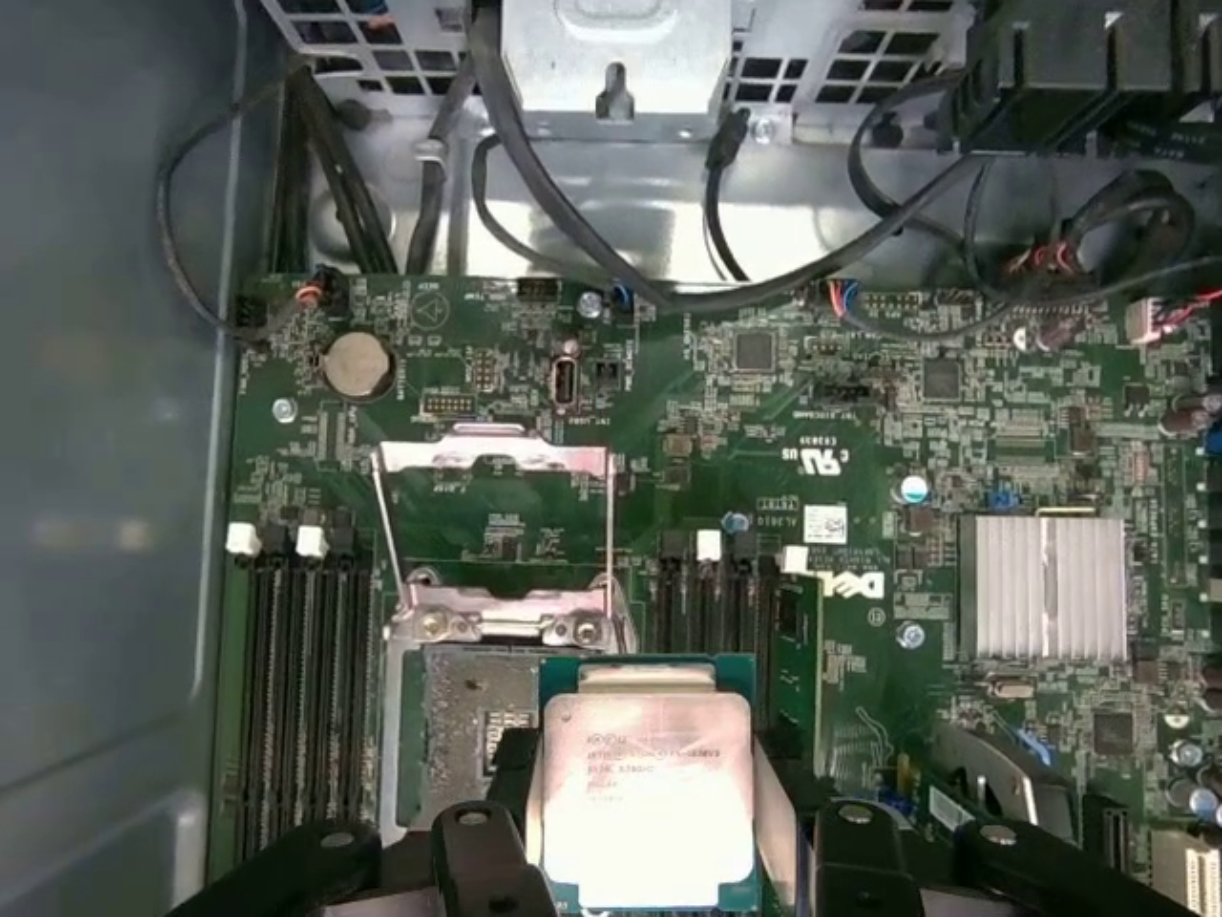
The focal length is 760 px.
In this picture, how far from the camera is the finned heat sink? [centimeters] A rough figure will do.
22 cm
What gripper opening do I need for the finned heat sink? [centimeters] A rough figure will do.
5 cm
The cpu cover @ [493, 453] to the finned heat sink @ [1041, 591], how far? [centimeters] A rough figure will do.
17 cm
